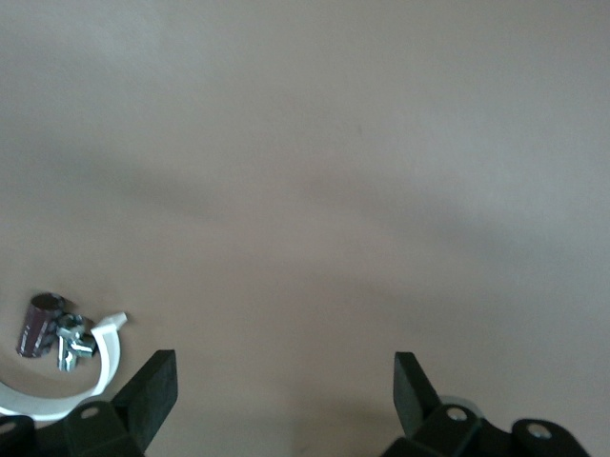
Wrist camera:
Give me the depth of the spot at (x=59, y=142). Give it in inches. Its depth is about 13.3 in.
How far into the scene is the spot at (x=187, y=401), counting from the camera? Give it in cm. Somewhere near 42.3 cm.
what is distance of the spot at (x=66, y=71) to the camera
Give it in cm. Approximately 32.1 cm.
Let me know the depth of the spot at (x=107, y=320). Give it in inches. Somewhere near 15.0 in.
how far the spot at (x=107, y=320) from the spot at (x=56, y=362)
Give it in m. Estimated: 0.089 m.
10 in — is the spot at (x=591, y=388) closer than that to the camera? No.
